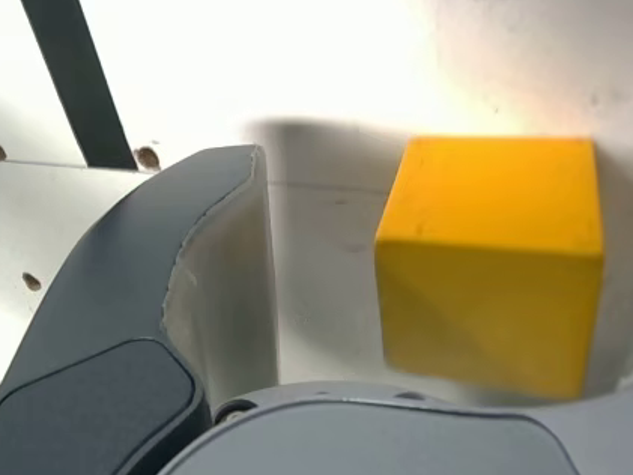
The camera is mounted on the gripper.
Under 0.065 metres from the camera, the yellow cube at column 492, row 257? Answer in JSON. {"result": false}
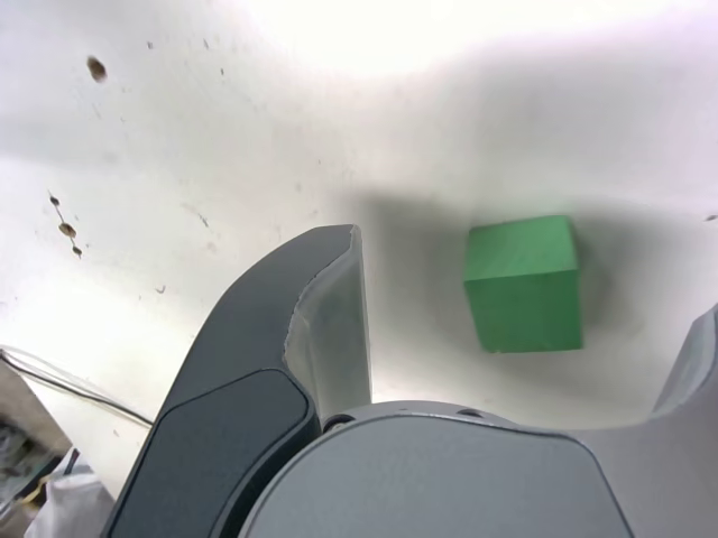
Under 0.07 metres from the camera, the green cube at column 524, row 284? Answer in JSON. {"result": false}
